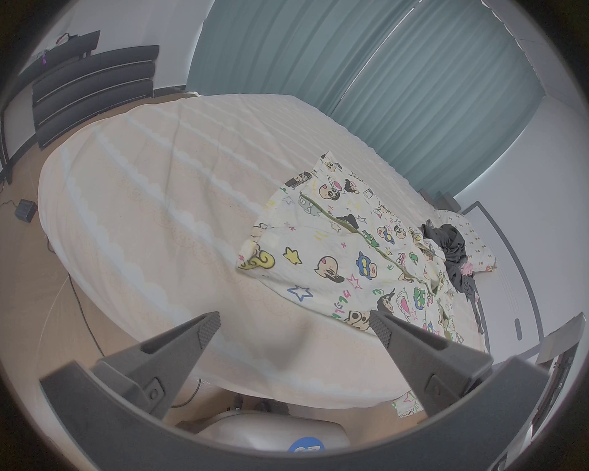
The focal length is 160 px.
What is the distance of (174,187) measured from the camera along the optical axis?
161 millimetres

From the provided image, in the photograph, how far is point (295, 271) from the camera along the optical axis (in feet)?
0.556

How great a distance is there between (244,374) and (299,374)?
0.171 feet

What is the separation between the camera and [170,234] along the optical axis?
5.28 inches

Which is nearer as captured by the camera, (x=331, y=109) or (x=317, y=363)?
(x=317, y=363)

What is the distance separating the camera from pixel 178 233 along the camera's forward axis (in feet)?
0.454

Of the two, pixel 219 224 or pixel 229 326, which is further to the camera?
pixel 219 224

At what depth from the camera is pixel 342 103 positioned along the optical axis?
112.2cm

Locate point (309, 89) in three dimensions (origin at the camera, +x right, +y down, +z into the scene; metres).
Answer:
(0.149, -1.295, 1.101)

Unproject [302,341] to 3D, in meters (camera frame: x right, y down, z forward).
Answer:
(0.009, 0.104, 0.137)

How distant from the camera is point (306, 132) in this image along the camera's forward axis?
20.22 inches

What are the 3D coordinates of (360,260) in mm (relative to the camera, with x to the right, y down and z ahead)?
(104, 40, 232)

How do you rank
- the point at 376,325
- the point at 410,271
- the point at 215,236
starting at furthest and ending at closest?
the point at 410,271 > the point at 215,236 > the point at 376,325

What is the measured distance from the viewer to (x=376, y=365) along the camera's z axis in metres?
0.153

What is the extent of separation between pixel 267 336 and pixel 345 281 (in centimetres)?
11.8

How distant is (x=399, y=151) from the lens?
1261mm

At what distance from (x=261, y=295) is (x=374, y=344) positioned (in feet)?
0.528

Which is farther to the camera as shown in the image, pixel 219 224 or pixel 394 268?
pixel 394 268

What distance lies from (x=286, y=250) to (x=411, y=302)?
268mm

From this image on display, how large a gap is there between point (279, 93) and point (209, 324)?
70.10 inches

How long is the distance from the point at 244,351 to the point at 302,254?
11.7 cm

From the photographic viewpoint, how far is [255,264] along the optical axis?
155 mm

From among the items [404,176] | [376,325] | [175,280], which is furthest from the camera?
[404,176]
